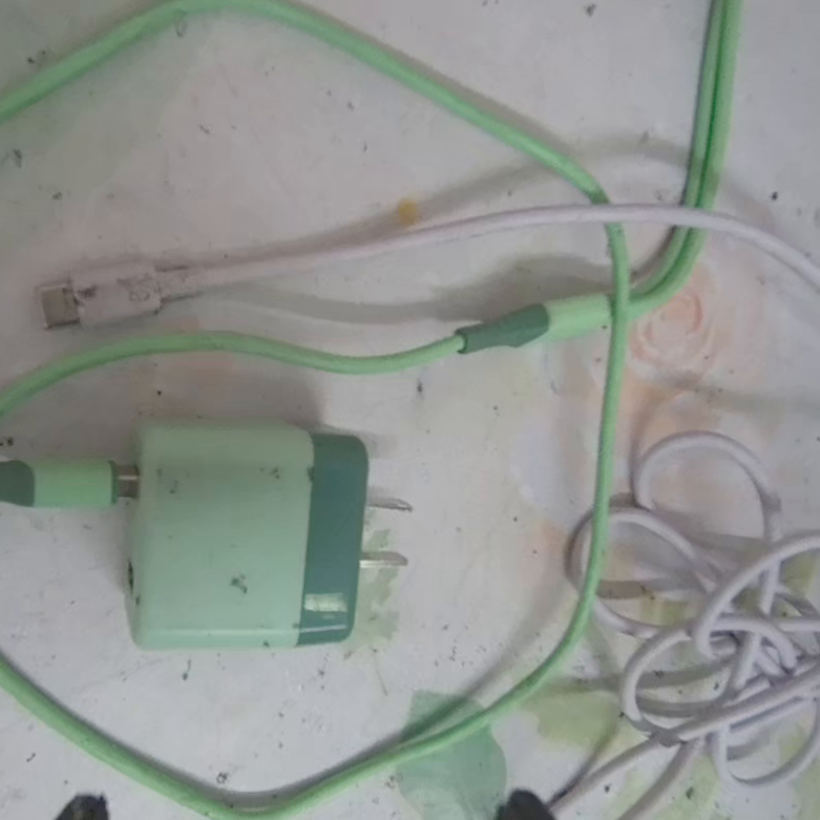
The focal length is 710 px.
Would the centre of the photo get closer to the plug @ 251,497 if the plug @ 251,497 were nudged slightly rightward?
=> yes
From which side should air be blown at the plug @ 251,497 to move it toward the photo's middle, left or right?
=> left
